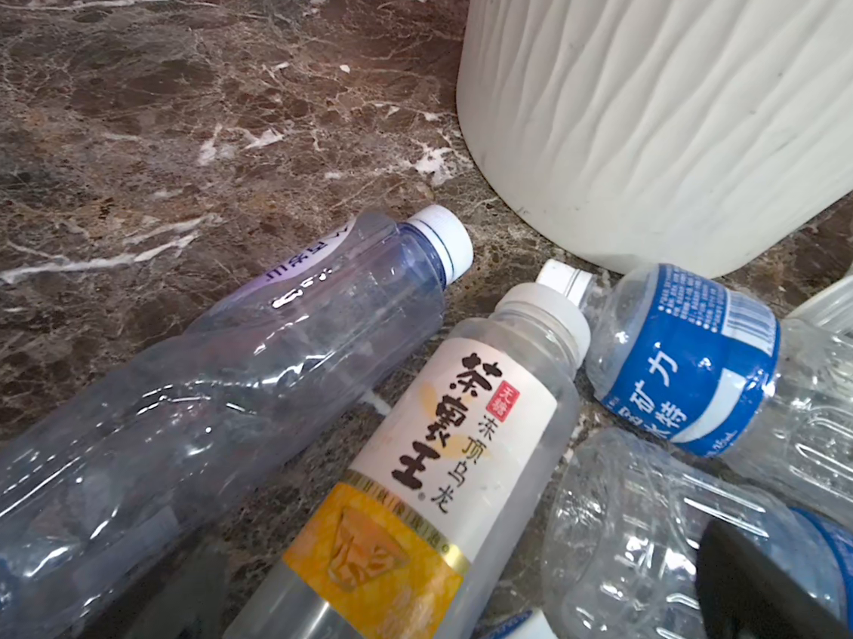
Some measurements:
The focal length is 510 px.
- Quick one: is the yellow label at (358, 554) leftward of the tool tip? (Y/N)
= Y
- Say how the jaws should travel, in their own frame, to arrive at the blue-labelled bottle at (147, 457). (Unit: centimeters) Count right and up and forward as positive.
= -8.6, -2.4, 4.5
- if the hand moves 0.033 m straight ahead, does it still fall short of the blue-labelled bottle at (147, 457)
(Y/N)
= Y
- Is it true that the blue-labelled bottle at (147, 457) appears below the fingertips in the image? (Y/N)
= N
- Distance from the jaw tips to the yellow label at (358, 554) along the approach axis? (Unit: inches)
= 1.0
